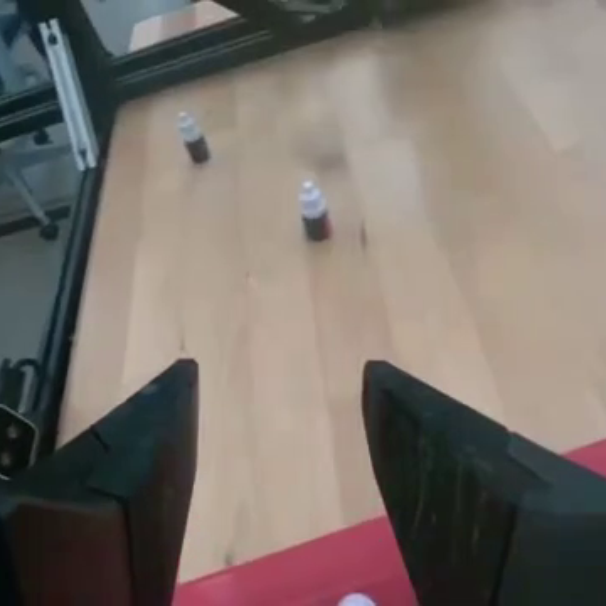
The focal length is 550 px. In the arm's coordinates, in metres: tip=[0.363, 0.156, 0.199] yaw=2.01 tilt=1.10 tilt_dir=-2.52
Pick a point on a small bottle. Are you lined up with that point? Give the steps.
Small bottle: pixel (313, 207)
Going straight down, the gripper lands: below the image
Offset right in the image ≈ -0.009 m
Offset up in the image ≈ 0.247 m
Image right, in the arm's axes = (cos(yaw), sin(yaw)) = (cos(2.01), sin(2.01)) = (-0.425, 0.905)
Image up, in the arm's axes = (-sin(yaw), cos(yaw)) = (-0.905, -0.425)
Move = offset right × image right + offset up × image up = -0.009 × (-0.425, 0.905) + 0.247 × (-0.905, -0.425) = (-0.220, -0.113) m
Target = tip + move = (0.363, 0.156) + (-0.220, -0.113) = (0.143, 0.043) m
Distance to move = √((-0.220)² + (-0.113)²) = 0.247 m
Lined up (within 0.02 m)? 0.247 ≥ 0.02, so no
